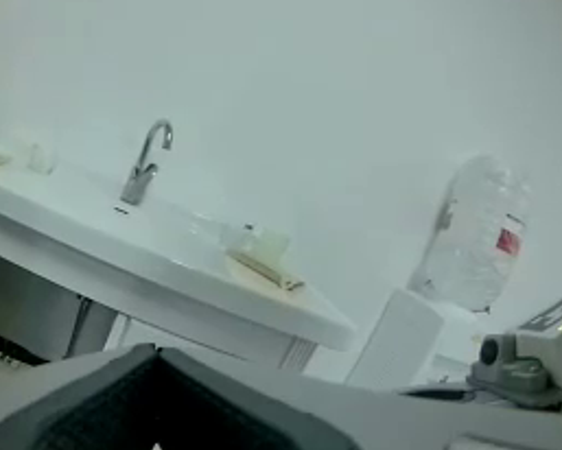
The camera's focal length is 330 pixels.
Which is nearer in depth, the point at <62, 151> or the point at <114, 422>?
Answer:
The point at <114, 422> is closer.
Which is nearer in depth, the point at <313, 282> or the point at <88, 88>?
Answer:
The point at <88, 88> is closer.
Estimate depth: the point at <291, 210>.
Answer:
Roughly 105.5 cm from the viewpoint.
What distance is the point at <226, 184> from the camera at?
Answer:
Looks like 99.1 cm.
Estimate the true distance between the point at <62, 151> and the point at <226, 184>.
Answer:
~53.1 cm
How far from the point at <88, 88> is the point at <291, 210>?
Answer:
Around 74.5 cm.
